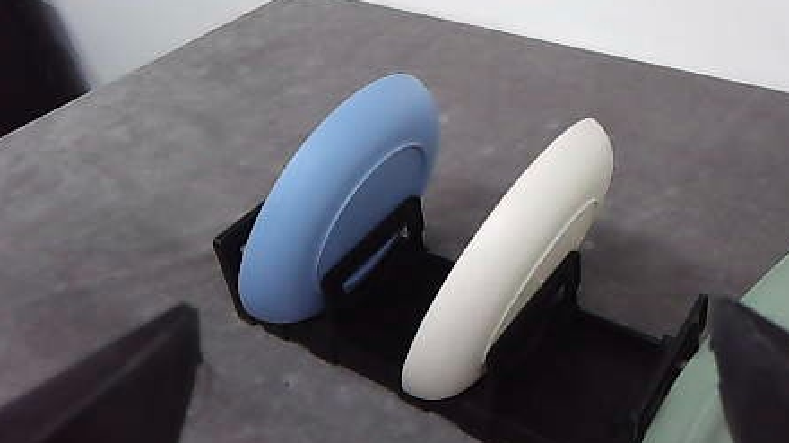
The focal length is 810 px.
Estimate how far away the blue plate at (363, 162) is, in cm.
53.0
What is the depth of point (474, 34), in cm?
99.2
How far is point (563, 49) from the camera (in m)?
0.932
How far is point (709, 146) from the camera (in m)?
0.742
